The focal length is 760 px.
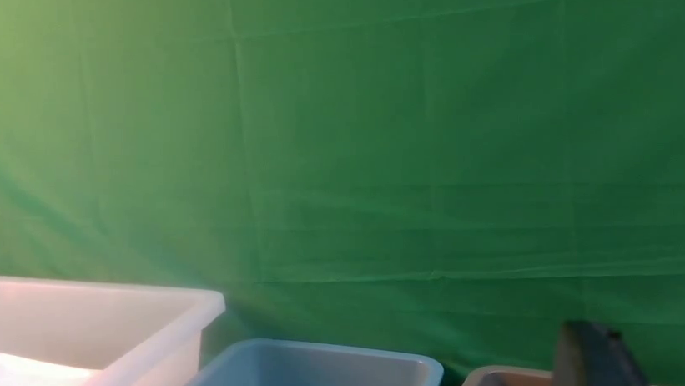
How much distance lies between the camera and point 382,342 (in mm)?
771

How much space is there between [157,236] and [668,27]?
0.55 meters

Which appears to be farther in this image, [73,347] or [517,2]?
[73,347]

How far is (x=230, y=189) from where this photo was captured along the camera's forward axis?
0.79m

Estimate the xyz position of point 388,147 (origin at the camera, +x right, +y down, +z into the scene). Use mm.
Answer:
(45, -44, 734)

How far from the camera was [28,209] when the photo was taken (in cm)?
88.0

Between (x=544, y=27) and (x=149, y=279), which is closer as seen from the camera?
(x=544, y=27)

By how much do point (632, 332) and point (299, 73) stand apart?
40.2cm

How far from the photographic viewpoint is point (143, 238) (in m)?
0.84

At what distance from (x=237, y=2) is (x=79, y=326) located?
1.266ft

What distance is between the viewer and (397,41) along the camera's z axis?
2.336 ft

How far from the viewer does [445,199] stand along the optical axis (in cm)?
72.5

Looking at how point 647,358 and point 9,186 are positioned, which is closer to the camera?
point 647,358

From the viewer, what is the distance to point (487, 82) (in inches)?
27.29

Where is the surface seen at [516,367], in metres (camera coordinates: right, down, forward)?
(0.169, 0.170, 0.735)

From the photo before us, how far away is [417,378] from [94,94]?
0.45m

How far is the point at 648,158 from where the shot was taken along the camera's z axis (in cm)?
66.5

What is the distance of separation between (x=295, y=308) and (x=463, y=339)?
17.6 cm

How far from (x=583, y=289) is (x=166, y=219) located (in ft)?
1.43

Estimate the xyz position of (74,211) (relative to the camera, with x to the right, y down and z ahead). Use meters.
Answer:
(-0.297, 0.021, 0.861)

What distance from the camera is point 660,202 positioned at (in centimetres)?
66.9
